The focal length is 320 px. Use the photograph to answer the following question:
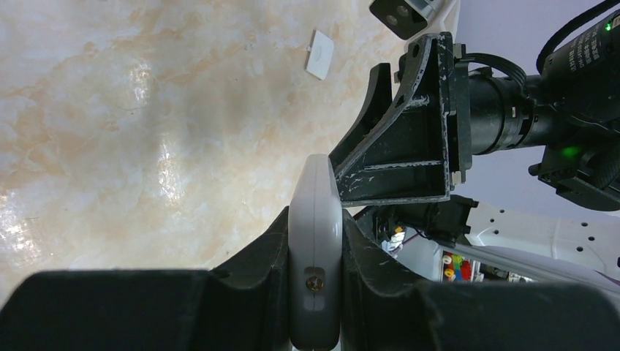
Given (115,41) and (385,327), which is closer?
(385,327)

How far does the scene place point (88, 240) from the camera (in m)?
0.226

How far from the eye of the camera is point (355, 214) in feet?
1.736

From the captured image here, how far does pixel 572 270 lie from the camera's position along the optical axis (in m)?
0.703

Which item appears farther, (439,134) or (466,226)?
(466,226)

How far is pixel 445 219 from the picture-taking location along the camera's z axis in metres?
0.550

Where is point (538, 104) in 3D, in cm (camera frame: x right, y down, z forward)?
(15.4, -4.9, 21.6)

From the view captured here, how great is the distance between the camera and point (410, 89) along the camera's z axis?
0.187 metres

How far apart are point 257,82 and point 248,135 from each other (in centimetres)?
5.3

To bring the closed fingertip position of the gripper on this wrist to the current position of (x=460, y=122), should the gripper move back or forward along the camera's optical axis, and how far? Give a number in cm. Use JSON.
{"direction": "forward", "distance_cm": 4.8}

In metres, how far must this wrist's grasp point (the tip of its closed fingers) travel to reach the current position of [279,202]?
0.230

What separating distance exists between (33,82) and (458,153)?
262 millimetres

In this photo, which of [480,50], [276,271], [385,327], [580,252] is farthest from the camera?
[480,50]

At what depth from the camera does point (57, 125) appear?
7.85 inches

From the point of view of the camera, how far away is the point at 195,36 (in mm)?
257

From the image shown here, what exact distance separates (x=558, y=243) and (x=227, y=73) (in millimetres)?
485

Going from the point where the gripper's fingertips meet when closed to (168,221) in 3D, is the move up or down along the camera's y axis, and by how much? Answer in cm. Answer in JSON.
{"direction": "down", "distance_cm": 2.1}

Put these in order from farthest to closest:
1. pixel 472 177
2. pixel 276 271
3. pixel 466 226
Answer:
1. pixel 472 177
2. pixel 466 226
3. pixel 276 271

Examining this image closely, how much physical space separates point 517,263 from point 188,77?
884mm

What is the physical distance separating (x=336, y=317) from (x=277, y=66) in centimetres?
28.8

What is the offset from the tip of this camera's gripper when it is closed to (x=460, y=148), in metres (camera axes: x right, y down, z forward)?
(0.091, -0.037, 0.049)

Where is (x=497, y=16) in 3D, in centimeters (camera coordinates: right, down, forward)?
(40.1, -34.9, 68.6)

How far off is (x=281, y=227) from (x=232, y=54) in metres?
0.224

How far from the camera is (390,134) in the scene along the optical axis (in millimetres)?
199

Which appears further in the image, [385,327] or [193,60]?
[193,60]

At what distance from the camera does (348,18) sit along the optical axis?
40.8cm

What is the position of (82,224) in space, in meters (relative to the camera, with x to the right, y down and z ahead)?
(-0.165, 0.034, 0.221)
